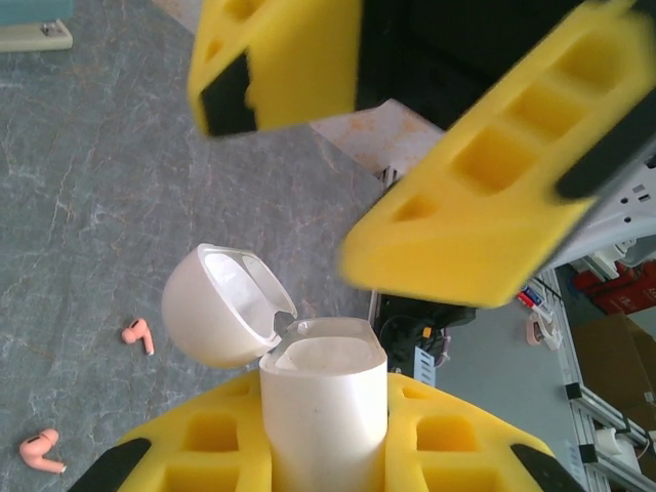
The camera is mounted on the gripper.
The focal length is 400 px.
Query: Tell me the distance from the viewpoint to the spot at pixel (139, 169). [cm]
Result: That's 42.7cm.
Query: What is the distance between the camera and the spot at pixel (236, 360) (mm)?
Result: Roughly 62mm.
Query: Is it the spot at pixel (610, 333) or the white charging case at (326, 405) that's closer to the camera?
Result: The white charging case at (326, 405), it seems.
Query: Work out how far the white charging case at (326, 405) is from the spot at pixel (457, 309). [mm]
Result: Estimated: 440mm.
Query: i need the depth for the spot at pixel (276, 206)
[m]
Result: 0.529m from the camera.
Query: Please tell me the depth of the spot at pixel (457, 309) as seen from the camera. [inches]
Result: It's about 18.3in away.
